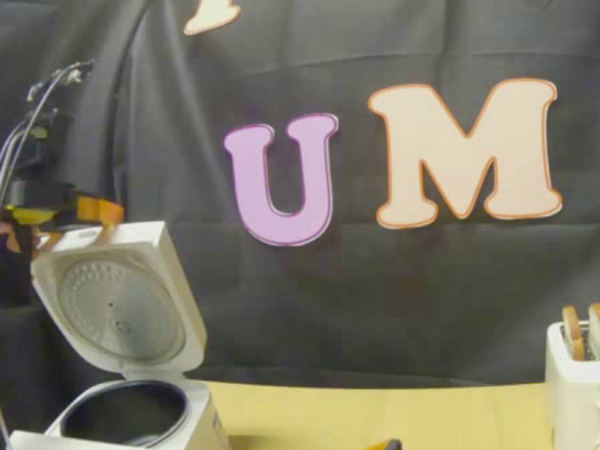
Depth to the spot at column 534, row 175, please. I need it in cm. About 71.1 centimetres from the camera.
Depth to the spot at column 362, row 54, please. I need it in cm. About 83.5 centimetres from the camera.
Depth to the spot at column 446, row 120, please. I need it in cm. About 77.1 centimetres from the camera.
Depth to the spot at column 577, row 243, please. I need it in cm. About 67.4 centimetres from the camera.
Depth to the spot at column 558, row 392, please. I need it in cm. About 42.7 centimetres from the camera.
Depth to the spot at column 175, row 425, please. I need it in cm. About 44.9 centimetres from the camera.
